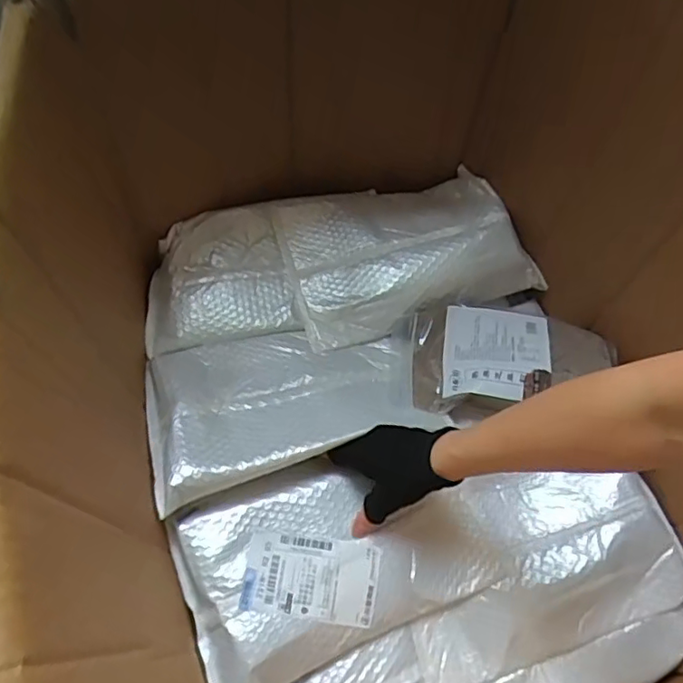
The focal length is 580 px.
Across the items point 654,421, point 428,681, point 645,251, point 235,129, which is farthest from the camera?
point 235,129

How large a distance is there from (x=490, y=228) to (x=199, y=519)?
48.6 cm

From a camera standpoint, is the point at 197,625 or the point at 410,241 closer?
the point at 197,625

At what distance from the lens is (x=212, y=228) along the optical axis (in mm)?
706

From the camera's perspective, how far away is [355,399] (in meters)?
0.639

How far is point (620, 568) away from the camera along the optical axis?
1.968ft

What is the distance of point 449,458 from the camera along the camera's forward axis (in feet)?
1.628

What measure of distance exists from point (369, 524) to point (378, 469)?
55 millimetres

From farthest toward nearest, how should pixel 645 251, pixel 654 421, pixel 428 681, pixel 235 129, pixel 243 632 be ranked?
pixel 235 129
pixel 645 251
pixel 428 681
pixel 243 632
pixel 654 421

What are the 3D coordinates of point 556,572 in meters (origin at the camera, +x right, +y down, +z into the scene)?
(0.223, 0.239, 0.598)

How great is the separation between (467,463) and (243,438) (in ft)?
0.744

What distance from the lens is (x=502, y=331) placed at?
2.227 feet

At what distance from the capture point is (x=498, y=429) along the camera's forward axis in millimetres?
459

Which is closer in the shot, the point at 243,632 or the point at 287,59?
the point at 243,632

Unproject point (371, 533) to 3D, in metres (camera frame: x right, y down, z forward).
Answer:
(0.031, 0.195, 0.586)

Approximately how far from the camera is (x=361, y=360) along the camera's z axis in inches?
27.05

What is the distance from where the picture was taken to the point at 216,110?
0.690 metres

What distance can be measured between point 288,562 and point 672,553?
39.7 centimetres

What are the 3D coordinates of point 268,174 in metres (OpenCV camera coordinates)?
(-0.099, -0.228, 0.786)

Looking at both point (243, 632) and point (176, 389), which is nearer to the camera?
point (243, 632)

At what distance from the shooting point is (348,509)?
1.929 feet

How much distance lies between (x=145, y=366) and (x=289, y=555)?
25.9 centimetres

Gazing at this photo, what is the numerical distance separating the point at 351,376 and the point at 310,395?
57mm
